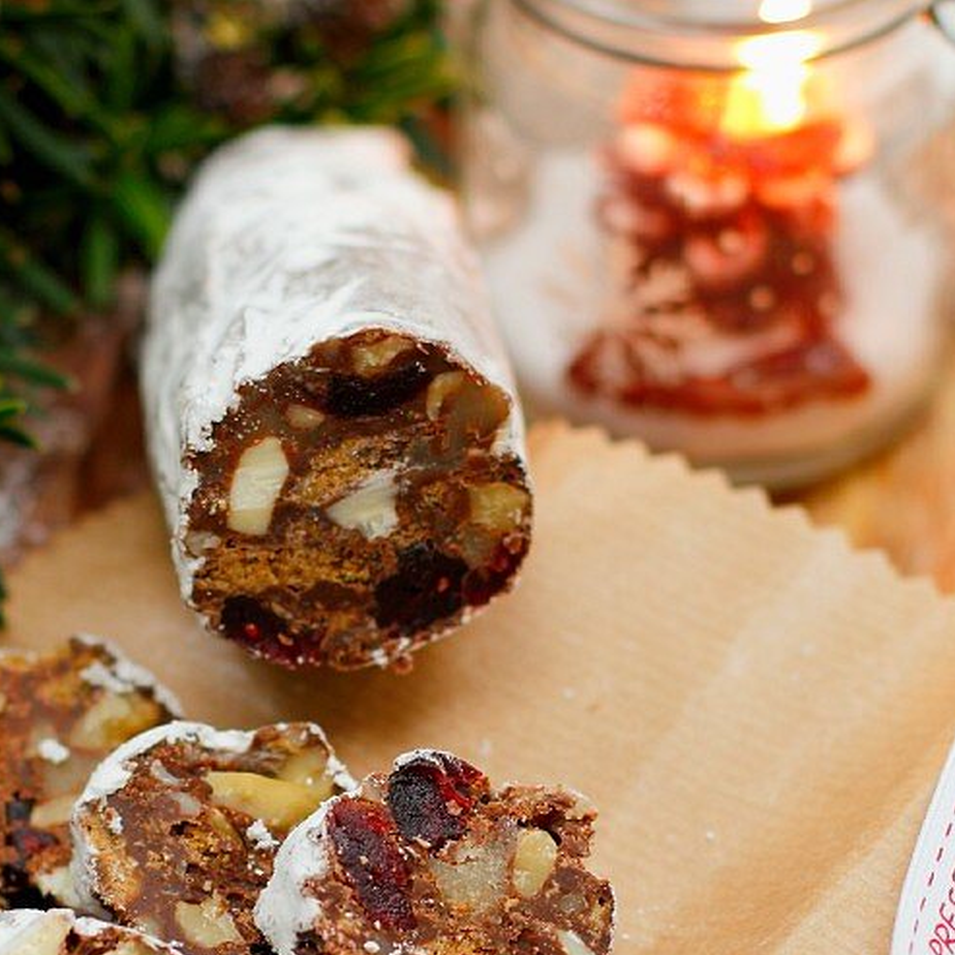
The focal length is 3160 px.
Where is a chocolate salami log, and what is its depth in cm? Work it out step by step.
Position in the image: (332, 403)
Endpoints: (293, 126), (367, 665)
Span in the image = sqrt((367 - 293)^2 + (665 - 126)^2) = 544 px
Real span ≈ 7.3 cm
Depth = focal length * real span / span in the image = 3160 * 7.3 / 544 = 42.4 cm
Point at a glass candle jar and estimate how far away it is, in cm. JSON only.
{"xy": [721, 124], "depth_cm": 45.7}
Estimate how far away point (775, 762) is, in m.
0.426
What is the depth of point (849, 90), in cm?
46.0
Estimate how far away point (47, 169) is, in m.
0.483
